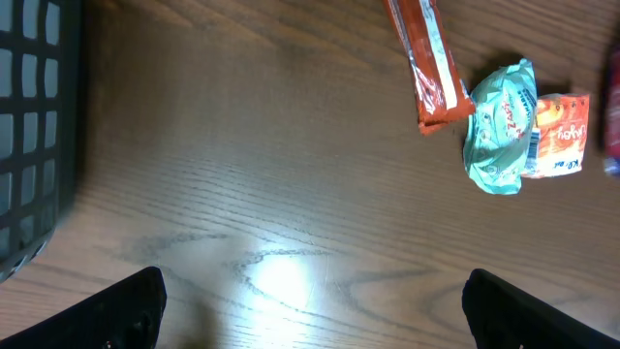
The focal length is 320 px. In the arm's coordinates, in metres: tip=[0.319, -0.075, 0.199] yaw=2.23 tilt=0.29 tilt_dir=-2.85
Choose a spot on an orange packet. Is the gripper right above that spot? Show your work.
Orange packet: at (558, 140)
Where the gripper would land: (287, 169)
Offset right in the picture ≈ 0.239 m
Offset up in the picture ≈ 0.032 m
Picture right, in the arm's axes = (cos(yaw), sin(yaw)) = (cos(2.23), sin(2.23)) = (-0.612, 0.790)
Picture up, in the arm's axes = (-sin(yaw), cos(yaw)) = (-0.790, -0.612)
Move = offset right × picture right + offset up × picture up = 0.239 × (-0.612, 0.790) + 0.032 × (-0.790, -0.612) = (-0.172, 0.169) m
Target = tip + move = (0.319, -0.075) + (-0.172, 0.169) = (0.147, 0.094) m
Distance to move = √((-0.172)² + 0.169²) = 0.241 m
Lined up (within 0.02 m)? 0.241 ≥ 0.02, so no
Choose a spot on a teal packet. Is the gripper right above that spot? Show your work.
Teal packet: at (505, 93)
Where the gripper would land: (287, 169)
Offset right in the picture ≈ 0.181 m
Offset up in the picture ≈ 0.071 m
Picture right, in the arm's axes = (cos(yaw), sin(yaw)) = (cos(2.23), sin(2.23)) = (-0.612, 0.790)
Picture up, in the arm's axes = (-sin(yaw), cos(yaw)) = (-0.790, -0.612)
Move = offset right × picture right + offset up × picture up = 0.181 × (-0.612, 0.790) + 0.071 × (-0.790, -0.612) = (-0.167, 0.100) m
Target = tip + move = (0.319, -0.075) + (-0.167, 0.100) = (0.152, 0.025) m
Distance to move = √((-0.167)² + 0.100²) = 0.195 m
Lined up (within 0.02 m)? 0.195 ≥ 0.02, so no
